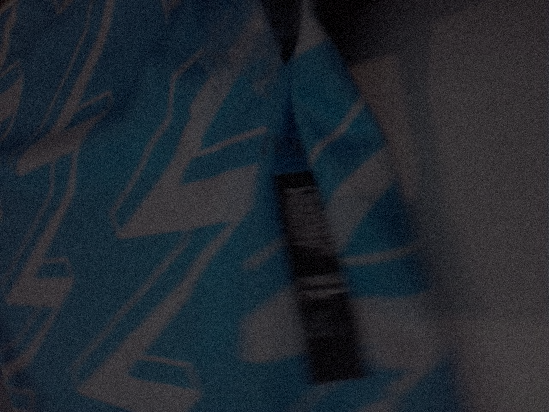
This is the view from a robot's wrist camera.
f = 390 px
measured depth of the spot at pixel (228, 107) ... 12 centimeters
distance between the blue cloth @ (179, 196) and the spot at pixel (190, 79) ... 4 centimeters
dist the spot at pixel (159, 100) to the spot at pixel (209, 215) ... 5 centimeters
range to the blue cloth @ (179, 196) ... 14 centimeters
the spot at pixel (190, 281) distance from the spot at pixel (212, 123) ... 6 centimeters
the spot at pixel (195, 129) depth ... 13 centimeters
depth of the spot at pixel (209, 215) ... 13 centimeters
